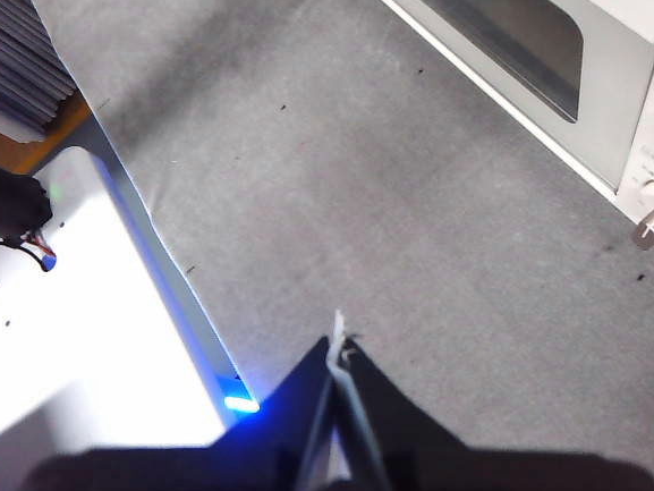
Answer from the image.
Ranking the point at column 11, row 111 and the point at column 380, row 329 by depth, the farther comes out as the point at column 11, row 111.
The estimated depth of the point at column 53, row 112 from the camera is 151.4 centimetres.
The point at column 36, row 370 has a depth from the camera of 46.0 centimetres.
